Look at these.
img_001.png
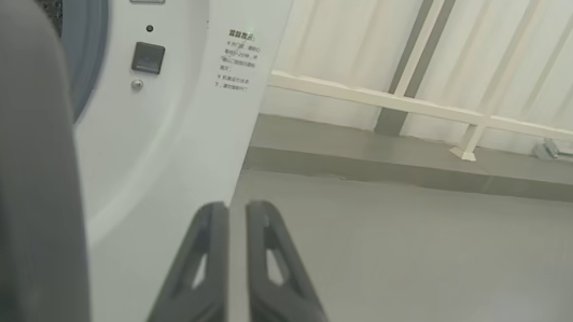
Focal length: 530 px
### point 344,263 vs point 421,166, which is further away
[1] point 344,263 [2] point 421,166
2

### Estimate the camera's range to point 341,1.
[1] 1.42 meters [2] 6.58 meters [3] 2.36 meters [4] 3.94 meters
1

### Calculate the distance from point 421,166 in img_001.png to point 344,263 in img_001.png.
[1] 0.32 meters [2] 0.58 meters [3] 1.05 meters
2

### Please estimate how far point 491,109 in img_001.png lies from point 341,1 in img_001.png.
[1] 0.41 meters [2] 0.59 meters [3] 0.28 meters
2

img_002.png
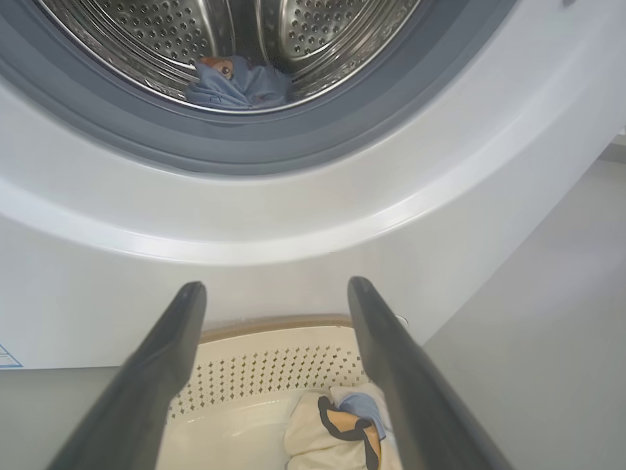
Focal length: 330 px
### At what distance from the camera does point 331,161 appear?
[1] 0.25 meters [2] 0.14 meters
1

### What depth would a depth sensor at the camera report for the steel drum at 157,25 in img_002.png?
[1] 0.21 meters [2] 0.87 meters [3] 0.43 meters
3

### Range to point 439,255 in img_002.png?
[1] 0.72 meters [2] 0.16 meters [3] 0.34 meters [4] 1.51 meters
3

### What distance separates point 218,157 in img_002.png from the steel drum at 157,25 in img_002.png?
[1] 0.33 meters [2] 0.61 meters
1

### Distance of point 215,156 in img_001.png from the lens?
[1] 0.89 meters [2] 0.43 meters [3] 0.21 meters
2

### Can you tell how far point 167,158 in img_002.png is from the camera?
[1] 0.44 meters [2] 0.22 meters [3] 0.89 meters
2

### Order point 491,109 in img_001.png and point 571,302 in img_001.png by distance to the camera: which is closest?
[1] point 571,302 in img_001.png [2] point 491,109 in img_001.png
1

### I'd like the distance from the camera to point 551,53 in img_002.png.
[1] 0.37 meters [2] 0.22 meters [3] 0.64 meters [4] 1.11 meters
2

